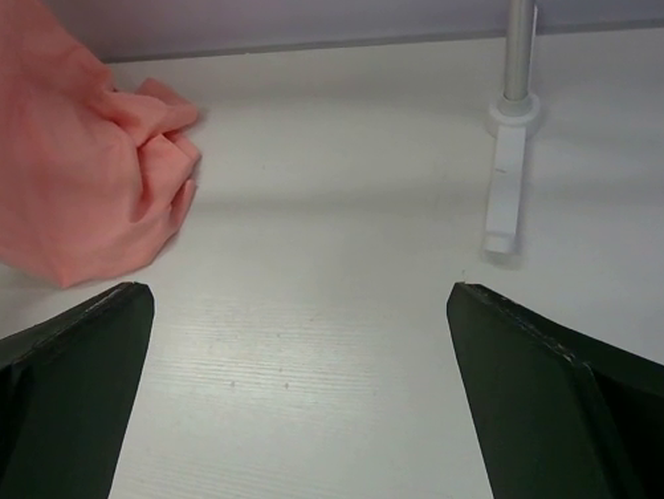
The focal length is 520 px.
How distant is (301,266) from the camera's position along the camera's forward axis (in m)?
0.553

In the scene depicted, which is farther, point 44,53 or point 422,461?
point 44,53

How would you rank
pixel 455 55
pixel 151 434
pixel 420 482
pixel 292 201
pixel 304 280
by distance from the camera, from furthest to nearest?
1. pixel 455 55
2. pixel 292 201
3. pixel 304 280
4. pixel 151 434
5. pixel 420 482

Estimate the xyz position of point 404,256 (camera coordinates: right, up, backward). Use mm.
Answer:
(73, -7, -538)

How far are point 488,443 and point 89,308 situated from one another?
9.6 centimetres

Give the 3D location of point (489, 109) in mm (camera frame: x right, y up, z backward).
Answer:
(177, 158, -590)

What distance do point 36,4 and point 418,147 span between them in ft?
1.829

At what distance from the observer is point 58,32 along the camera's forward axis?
71.3 cm

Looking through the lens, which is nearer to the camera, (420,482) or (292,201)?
(420,482)

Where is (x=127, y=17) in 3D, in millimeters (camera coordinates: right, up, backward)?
(-315, 357, -766)

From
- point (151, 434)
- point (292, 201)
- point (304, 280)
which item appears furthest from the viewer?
point (292, 201)

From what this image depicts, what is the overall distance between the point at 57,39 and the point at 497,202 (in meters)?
0.641

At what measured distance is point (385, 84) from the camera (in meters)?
0.674

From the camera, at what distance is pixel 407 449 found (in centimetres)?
44.5

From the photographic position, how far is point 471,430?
445mm

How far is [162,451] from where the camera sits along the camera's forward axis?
0.476 meters

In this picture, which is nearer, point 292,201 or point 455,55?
point 292,201

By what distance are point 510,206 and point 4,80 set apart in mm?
623

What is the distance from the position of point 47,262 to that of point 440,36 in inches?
23.02

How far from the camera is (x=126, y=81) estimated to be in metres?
0.777

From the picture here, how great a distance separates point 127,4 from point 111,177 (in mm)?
301

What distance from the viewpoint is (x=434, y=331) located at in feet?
1.618

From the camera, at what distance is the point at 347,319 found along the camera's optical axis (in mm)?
513
